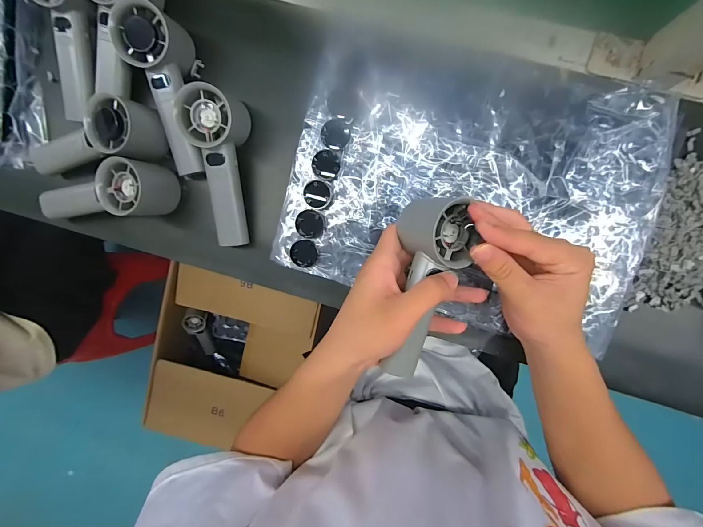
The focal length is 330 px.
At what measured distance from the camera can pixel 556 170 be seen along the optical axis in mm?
324

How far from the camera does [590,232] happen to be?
0.32m

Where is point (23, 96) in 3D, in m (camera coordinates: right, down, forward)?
(-0.377, -0.192, 0.375)

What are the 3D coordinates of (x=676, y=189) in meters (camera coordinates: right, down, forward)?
(0.317, -0.072, 0.319)

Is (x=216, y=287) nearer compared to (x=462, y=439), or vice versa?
(x=462, y=439)

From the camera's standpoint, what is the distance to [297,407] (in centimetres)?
31.6

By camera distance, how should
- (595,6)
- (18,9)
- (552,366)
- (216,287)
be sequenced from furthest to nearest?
(216,287), (595,6), (18,9), (552,366)

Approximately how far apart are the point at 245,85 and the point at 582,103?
422 mm

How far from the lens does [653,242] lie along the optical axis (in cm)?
32.3

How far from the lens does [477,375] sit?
52.1 cm

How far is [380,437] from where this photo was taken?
30.6 centimetres

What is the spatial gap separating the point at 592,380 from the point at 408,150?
26.9 centimetres

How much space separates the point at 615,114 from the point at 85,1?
52.3cm

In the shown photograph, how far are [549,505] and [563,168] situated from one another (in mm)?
305

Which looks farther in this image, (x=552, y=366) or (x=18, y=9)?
(x=18, y=9)

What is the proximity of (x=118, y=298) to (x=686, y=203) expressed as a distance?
41.01 inches

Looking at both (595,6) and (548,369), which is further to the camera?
(595,6)

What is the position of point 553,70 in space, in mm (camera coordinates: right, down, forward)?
(204, -196, 331)

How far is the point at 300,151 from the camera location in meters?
0.35

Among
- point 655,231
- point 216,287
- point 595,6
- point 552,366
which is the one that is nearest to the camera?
point 552,366

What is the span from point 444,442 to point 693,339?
29.0 cm

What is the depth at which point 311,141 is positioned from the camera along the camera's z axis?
347mm

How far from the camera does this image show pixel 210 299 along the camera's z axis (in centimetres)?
88.0
